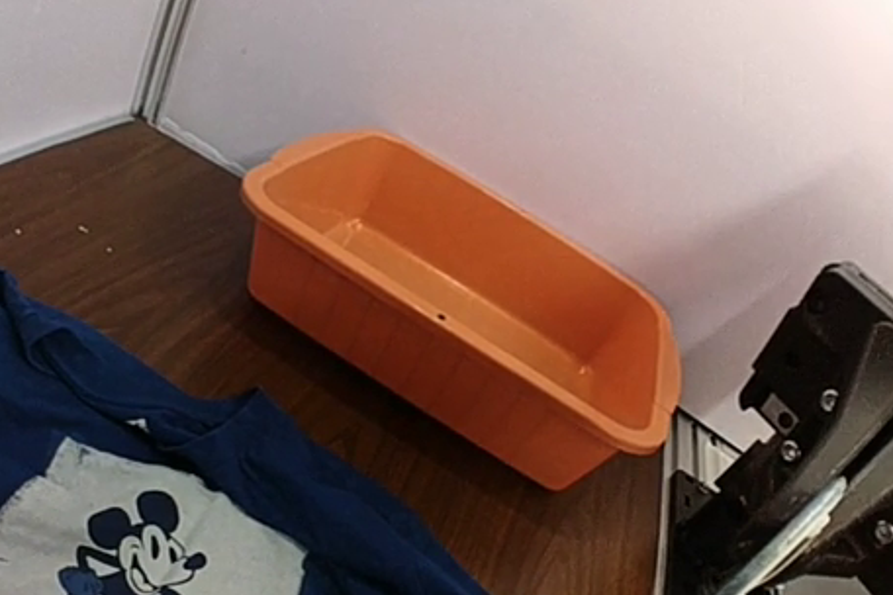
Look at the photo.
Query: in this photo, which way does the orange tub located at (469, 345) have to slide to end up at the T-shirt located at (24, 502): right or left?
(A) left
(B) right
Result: (A)
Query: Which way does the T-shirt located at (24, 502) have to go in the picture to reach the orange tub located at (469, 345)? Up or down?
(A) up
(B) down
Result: (A)
